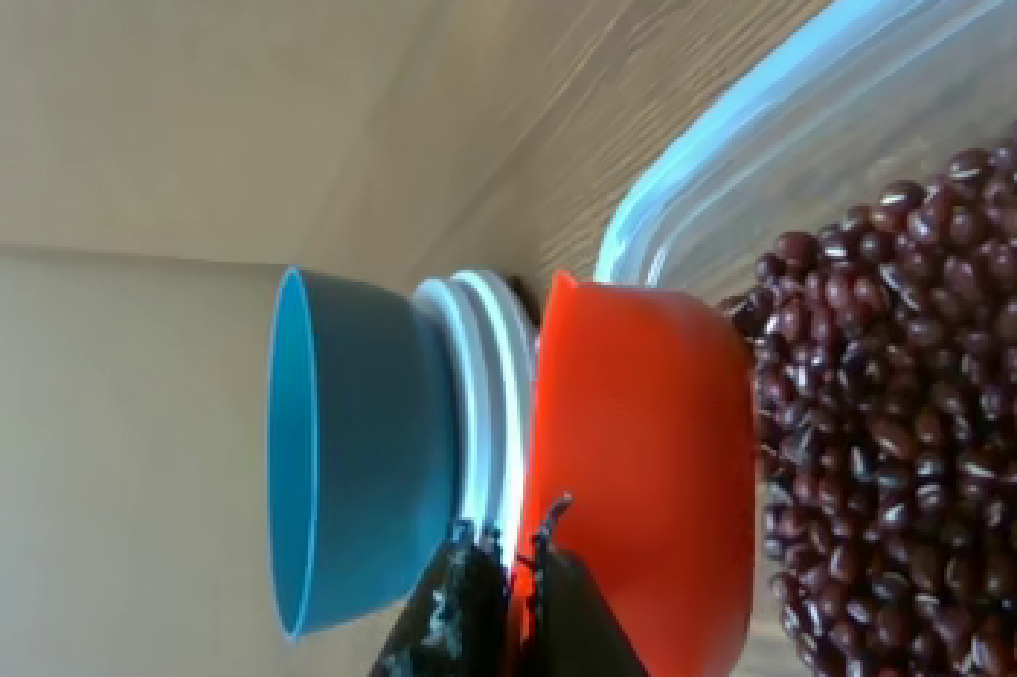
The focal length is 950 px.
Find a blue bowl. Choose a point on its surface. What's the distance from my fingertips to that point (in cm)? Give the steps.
Where the fingertips would meet: at (531, 595), depth ≈ 9.5 cm
Blue bowl: at (361, 396), depth ≈ 37.8 cm
Ahead = object depth - fingertip depth = 37.8 - 9.5 = 28.3 cm
Right of the fingertips ≈ -6.8 cm
Down from the fingertips ≈ 2.4 cm
Straight-line distance = sqrt(ahead^2 + right^2 + down^2) = sqrt(28.3^2 + (-6.8)^2 + 2.4^2) = 29.2 cm
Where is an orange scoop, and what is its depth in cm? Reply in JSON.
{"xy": [640, 364], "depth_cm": 12.2}
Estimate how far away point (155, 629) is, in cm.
110.2
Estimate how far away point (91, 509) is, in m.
1.107
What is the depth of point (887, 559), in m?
0.171
